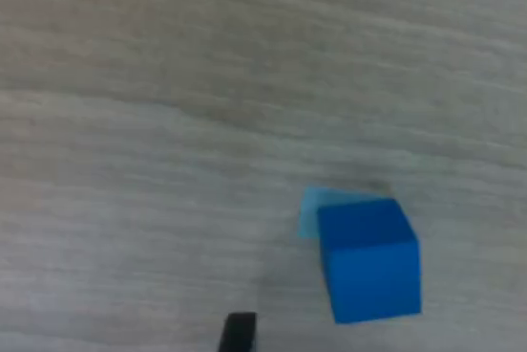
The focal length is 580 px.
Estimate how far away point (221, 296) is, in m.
0.193
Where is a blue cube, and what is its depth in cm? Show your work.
Position in the image: (368, 261)
Opposite edges: (362, 197), (379, 318)
Apparent size = √((379 - 362)² + (318 - 197)²) = 122 px
Actual size ≈ 3.7 cm
Depth = focal length · actual size / apparent size = 580 · 3.7 / 122 = 17.6 cm
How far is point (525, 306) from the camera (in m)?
0.207
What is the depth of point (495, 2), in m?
0.168
